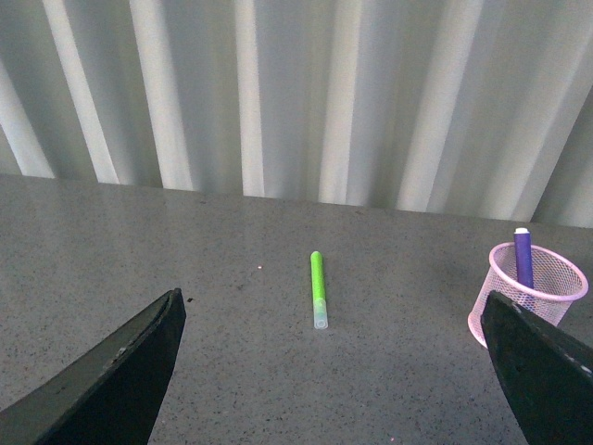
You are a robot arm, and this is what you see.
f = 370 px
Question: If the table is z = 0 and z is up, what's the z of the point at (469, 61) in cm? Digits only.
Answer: 26.0

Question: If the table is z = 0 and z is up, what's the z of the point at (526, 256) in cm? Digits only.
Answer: 9.7

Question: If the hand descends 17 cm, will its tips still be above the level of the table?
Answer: yes

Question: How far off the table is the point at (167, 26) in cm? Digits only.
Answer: 28.1

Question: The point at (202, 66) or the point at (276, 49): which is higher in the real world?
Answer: point at (276, 49)

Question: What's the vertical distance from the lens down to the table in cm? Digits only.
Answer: 31.9

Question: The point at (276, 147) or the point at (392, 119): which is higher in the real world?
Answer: point at (392, 119)

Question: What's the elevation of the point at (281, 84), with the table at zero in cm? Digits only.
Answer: 20.5

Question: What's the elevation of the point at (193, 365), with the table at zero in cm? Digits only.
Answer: 0.0

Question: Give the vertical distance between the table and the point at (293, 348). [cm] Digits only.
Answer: 0.0

